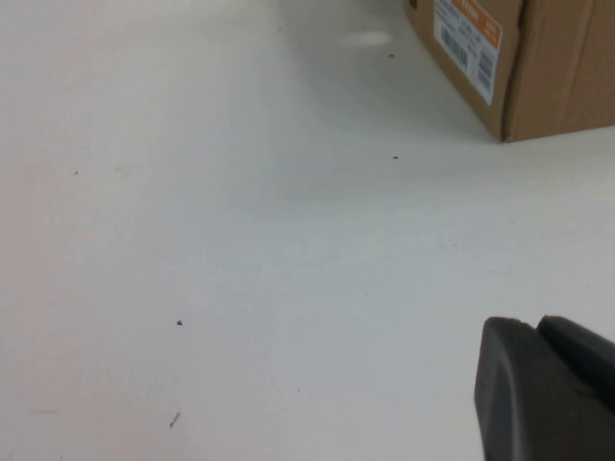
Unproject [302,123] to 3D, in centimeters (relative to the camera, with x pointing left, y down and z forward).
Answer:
(0.1, -8.2, 39.9)

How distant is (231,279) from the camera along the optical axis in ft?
0.972

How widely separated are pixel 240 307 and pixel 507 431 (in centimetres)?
21.9

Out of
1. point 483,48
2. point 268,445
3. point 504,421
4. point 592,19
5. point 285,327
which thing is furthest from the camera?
point 483,48

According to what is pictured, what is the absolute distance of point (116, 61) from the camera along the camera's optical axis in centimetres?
49.4

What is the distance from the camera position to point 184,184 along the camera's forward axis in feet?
1.177

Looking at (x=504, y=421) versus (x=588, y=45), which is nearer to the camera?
(x=504, y=421)

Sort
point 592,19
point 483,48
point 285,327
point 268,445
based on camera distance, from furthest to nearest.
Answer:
point 483,48 → point 592,19 → point 285,327 → point 268,445

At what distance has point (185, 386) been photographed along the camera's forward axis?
251 mm

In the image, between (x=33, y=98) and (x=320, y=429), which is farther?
(x=33, y=98)

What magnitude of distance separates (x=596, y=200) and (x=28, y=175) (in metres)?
0.342

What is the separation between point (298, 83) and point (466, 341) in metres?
0.259

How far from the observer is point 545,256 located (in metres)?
0.289

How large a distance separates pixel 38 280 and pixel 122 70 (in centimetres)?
23.7

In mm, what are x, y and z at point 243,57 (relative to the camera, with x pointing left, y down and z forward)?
(50, -153, 481)

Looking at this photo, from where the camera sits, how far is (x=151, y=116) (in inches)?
16.66

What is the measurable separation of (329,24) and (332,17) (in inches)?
0.56

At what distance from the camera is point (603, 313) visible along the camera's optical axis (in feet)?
0.855

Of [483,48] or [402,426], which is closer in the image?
[402,426]

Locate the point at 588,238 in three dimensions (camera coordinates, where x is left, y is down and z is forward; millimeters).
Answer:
(-143, -2, 295)

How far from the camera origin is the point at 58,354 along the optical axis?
27.0 centimetres

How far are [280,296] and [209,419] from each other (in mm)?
70

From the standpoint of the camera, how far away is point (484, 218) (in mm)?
313
